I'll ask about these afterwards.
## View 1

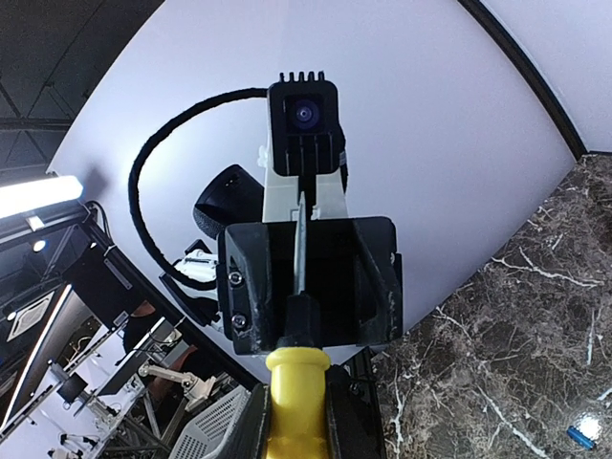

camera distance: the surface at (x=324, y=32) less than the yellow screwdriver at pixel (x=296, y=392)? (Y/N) N.
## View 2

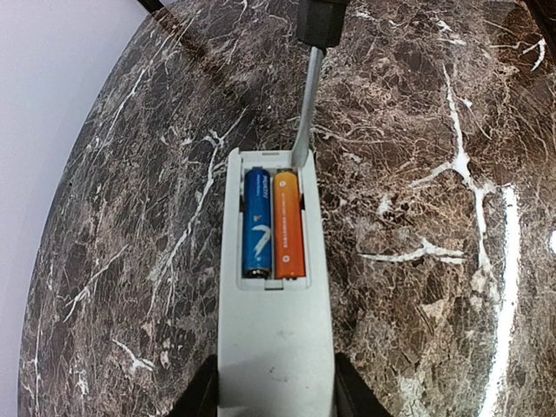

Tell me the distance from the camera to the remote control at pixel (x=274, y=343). 0.082 m.
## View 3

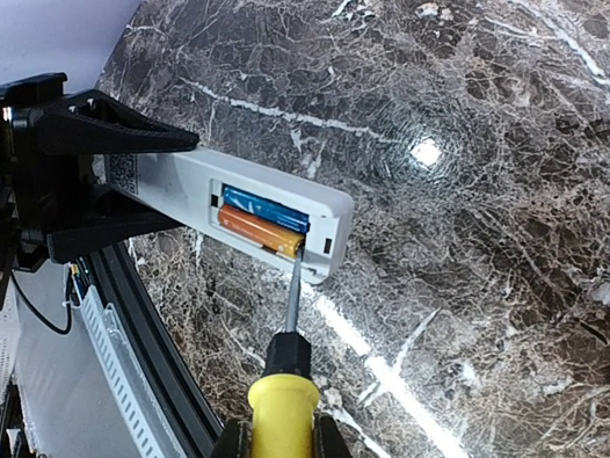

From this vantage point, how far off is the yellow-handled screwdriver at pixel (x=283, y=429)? 0.081 m.
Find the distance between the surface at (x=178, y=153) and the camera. 0.177 m.
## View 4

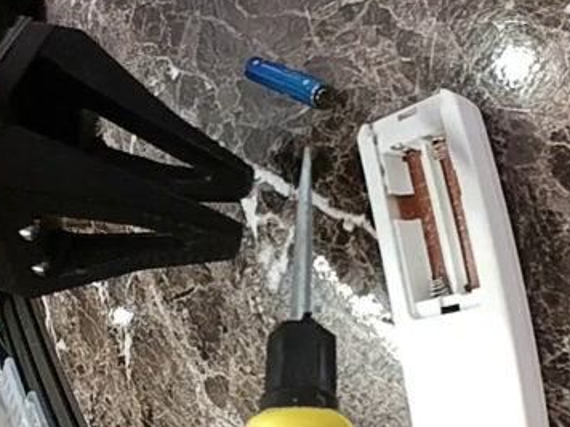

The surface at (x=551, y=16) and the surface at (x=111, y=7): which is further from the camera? The surface at (x=111, y=7).
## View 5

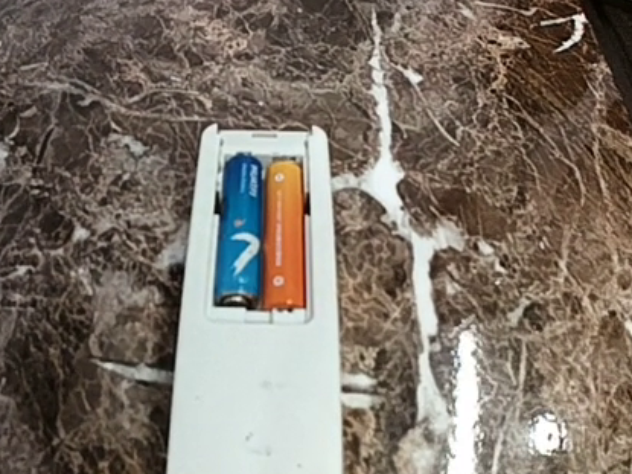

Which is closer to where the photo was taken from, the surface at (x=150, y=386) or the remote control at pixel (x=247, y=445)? The remote control at pixel (x=247, y=445).
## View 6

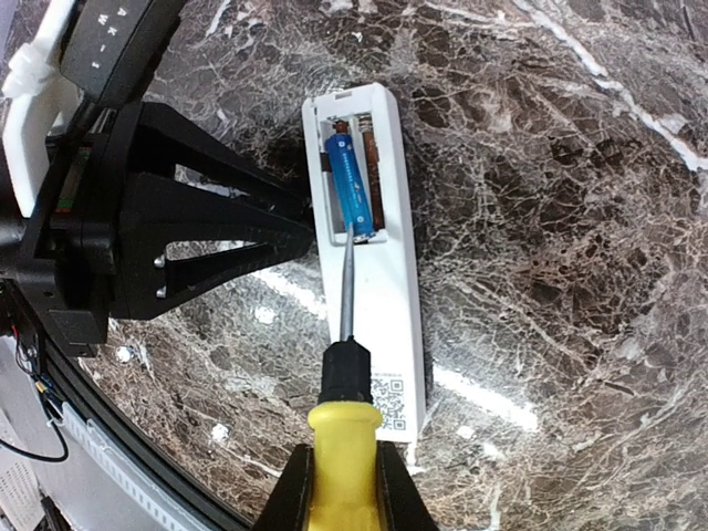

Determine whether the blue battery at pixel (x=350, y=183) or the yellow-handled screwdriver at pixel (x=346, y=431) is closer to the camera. The yellow-handled screwdriver.
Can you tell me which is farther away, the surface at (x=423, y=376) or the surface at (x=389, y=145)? The surface at (x=423, y=376).
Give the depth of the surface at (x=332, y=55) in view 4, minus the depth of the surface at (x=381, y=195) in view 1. -0.452 m.
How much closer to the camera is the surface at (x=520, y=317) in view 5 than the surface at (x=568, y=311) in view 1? 0.214 m.
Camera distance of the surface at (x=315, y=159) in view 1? 0.165 m.
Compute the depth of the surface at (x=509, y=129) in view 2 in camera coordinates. 0.172 m.
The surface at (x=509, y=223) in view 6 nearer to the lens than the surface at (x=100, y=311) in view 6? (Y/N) N.
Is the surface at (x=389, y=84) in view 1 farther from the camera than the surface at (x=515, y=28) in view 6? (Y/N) Y.
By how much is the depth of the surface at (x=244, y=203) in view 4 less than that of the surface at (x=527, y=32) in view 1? 0.249 m.
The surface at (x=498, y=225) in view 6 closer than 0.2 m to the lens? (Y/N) Y.
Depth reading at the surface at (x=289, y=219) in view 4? 0.213 m.
